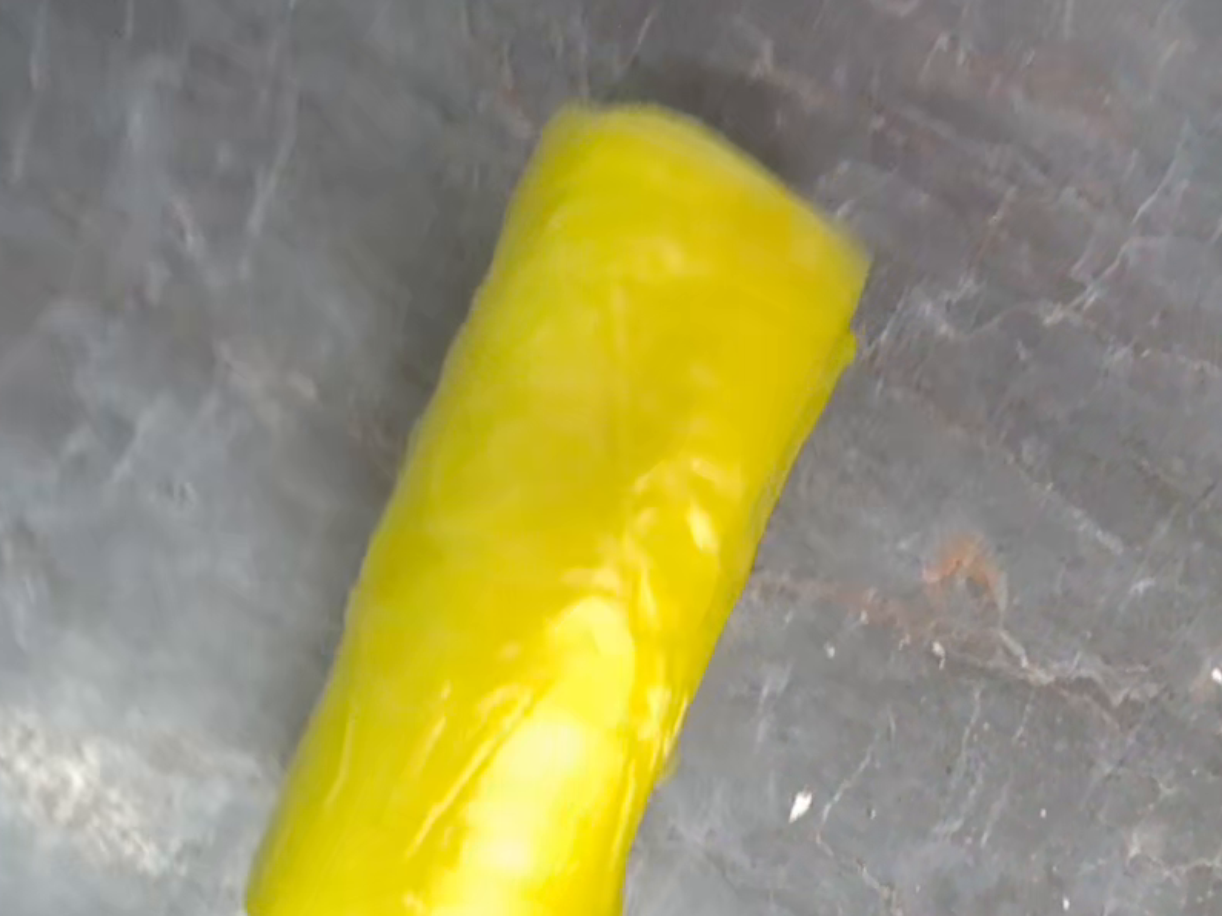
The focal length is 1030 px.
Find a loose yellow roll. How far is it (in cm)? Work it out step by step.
Pixel: (566, 574)
Edges: (388, 507), (718, 641)
Apparent size = √((718 − 388)² + (641 − 507)²) = 356 px
Actual size ≈ 5.5 cm
Depth = focal length × actual size / apparent size = 1030 × 5.5 / 356 = 15.9 cm
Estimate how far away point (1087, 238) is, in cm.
22.5
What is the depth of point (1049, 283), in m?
0.22
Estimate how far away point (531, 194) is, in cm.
16.0
